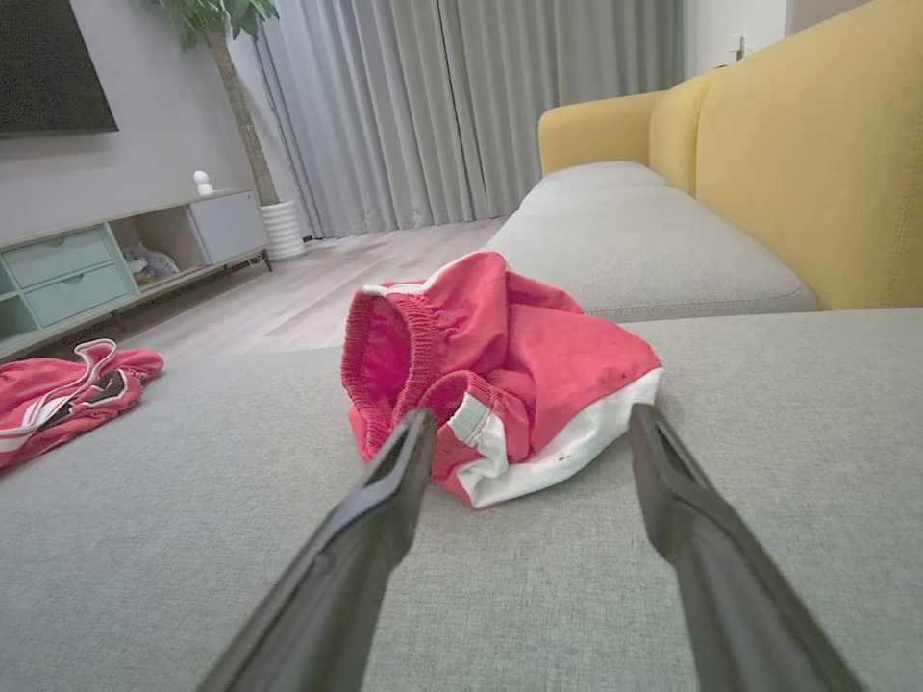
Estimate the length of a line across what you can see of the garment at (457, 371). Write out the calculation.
Physical size ≈ 16.9 cm
Opposite edges: (350, 309), (598, 452)
Apparent size = √((598 - 350)² + (452 - 309)²) = 286 px
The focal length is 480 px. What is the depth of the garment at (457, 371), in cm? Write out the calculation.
Distance from the camera = focal length · physical size / apparent size = 480 · 16.9 / 286 = 28.4 cm
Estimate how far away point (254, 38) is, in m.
3.25
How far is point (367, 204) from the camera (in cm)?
380.2
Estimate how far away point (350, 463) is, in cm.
30.2
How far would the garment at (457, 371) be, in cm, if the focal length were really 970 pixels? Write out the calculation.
Distance from the camera = focal length · physical size / apparent size = 970 · 16.9 / 286 = 57.3 cm
